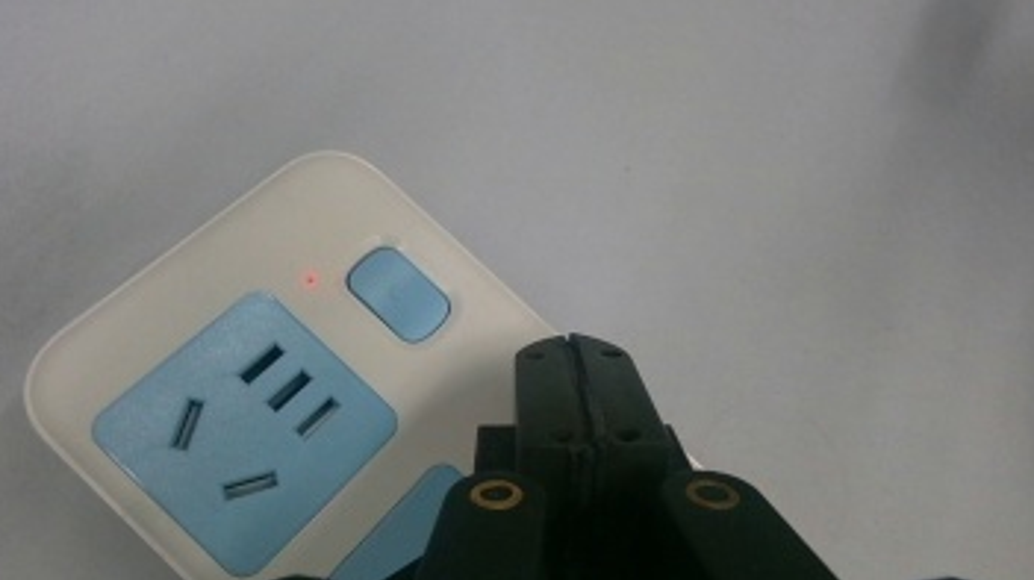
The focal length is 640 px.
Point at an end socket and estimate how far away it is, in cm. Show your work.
Pixel: (245, 425)
Edge pixels: (166, 507), (324, 345)
Size in pixels = √((324 − 166)² + (507 − 345)²) = 226 px
True size ≈ 3.5 cm
Depth = focal length × true size ÷ size in pixels = 640 × 3.5 ÷ 226 = 9.9 cm
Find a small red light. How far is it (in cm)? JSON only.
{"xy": [307, 278], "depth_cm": 11.3}
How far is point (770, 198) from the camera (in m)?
0.175
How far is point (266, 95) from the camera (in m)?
0.153
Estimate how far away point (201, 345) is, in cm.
10.5
